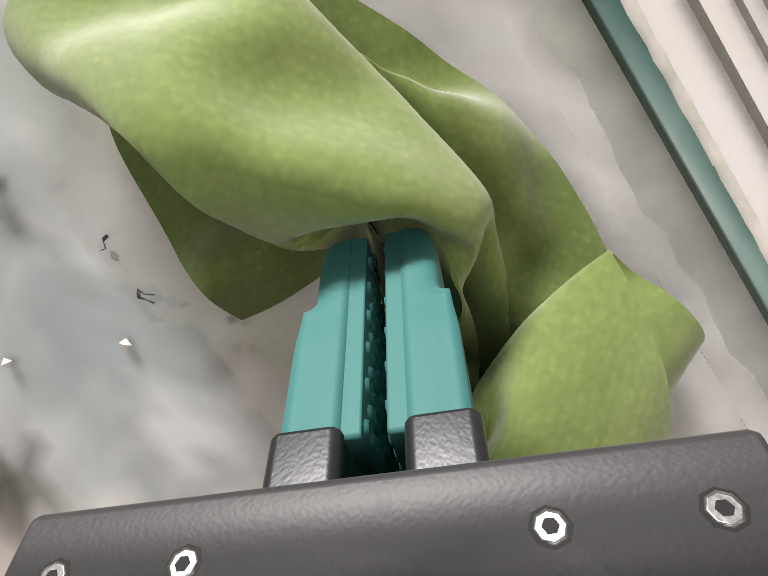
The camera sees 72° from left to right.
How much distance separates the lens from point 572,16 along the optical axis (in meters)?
0.128

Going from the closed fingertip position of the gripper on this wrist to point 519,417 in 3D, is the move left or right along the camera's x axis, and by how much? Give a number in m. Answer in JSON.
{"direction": "right", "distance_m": 0.027}

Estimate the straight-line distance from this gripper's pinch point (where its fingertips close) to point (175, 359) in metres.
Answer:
0.067

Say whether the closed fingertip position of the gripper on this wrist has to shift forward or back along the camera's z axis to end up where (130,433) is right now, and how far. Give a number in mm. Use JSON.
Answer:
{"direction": "forward", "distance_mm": 23}

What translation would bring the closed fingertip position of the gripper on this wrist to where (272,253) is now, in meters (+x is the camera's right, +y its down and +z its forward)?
(-0.031, -0.010, 0.003)

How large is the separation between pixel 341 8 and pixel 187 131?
6.1 cm

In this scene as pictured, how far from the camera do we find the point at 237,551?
0.063 m

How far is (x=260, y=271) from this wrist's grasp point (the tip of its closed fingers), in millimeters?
34

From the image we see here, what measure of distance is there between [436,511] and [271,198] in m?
0.063

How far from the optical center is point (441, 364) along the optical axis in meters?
0.086

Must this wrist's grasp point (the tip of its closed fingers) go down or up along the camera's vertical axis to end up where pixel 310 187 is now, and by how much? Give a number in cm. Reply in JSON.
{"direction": "up", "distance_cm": 2.0}

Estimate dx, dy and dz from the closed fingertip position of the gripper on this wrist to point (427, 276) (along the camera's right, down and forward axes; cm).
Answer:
(0.6, -0.4, -2.7)

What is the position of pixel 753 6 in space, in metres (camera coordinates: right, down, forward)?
(0.080, -0.061, 0.116)

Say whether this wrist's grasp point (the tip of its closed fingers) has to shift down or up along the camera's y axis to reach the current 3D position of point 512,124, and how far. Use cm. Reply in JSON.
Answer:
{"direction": "up", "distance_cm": 4.0}

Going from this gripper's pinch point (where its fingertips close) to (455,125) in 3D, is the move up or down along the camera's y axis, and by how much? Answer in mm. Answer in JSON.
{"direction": "up", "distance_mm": 38}

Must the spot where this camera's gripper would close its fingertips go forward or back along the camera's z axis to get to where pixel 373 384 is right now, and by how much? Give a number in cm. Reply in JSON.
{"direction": "back", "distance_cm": 3.5}

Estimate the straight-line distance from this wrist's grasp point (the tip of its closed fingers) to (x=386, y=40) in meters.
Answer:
0.063

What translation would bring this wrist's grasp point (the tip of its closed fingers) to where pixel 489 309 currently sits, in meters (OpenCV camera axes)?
(0.024, 0.004, 0.000)

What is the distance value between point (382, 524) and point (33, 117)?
14.2cm

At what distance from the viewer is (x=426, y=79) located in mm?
132
